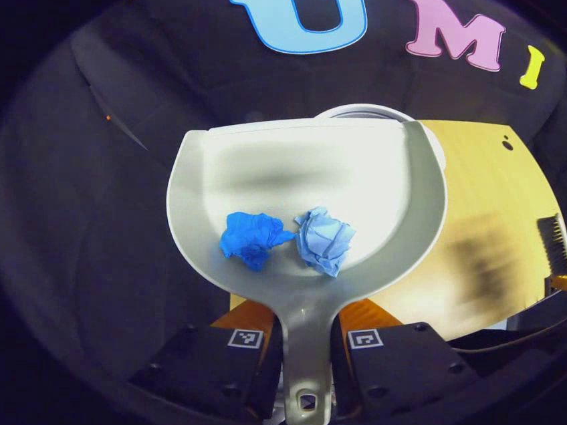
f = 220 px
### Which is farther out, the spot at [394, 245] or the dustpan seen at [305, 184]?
the dustpan seen at [305, 184]

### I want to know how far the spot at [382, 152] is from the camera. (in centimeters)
14.6 centimeters

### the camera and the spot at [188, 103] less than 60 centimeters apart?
yes

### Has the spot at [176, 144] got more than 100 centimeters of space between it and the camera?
no

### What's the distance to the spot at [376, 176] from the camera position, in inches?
5.8 inches

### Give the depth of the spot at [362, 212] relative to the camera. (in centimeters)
14.5 centimeters

